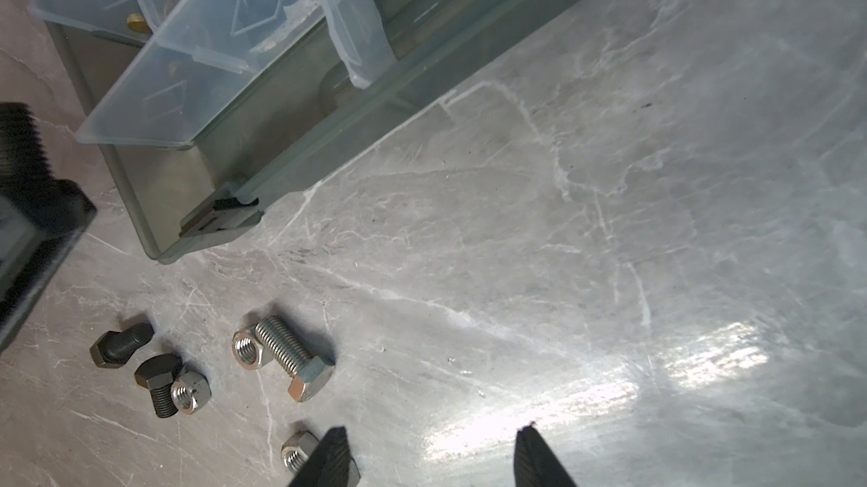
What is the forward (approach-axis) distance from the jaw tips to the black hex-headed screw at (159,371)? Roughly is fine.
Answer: ~5 inches
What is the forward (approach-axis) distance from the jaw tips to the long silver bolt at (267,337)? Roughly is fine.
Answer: ~4 inches
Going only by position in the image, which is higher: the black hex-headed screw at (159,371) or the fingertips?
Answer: the black hex-headed screw at (159,371)
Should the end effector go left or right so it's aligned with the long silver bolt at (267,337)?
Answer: left
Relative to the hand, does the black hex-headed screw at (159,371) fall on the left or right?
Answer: left
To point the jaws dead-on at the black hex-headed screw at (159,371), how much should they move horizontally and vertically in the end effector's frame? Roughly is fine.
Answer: left by 8 inches, then down by 4 inches
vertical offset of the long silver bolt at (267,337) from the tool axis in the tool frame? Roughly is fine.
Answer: down by 2 inches
